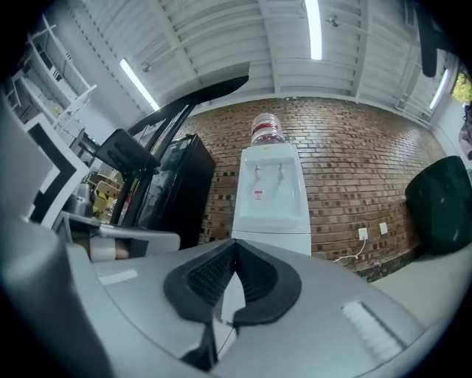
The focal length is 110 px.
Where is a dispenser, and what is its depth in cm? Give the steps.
Pixel: (272, 196)
Edge pixels: (237, 191), (306, 199)
Apparent size = sqrt((306 - 237)^2 + (199 - 191)^2) = 69 px
True size ≈ 29.1 cm
Depth = focal length * true size / apparent size = 110 * 29.1 / 69 = 46.4 cm
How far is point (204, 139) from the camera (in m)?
1.381
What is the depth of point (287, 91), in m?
1.502
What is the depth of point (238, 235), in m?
0.404
